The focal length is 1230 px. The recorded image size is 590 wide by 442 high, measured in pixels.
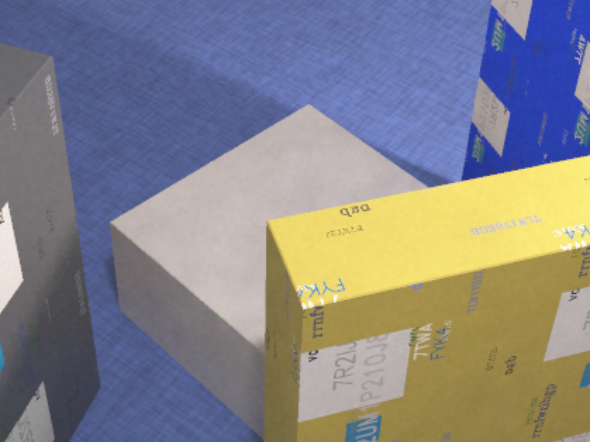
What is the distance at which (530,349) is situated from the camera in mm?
642

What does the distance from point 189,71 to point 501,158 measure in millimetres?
350

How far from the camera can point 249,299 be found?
0.800m

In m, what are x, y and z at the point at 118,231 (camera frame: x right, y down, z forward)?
(-0.120, 0.007, 0.843)

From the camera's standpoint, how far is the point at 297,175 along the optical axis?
0.884m

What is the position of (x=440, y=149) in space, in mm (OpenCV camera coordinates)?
(124, -61, 1048)

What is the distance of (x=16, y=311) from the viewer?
0.696 metres

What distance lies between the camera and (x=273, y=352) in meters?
0.647

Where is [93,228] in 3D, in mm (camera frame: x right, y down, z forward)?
(-158, 6, 972)

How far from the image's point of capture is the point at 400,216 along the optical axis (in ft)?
1.978

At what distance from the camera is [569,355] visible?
65.8 centimetres

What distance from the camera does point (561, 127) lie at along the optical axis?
0.793 meters

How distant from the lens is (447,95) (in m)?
1.100
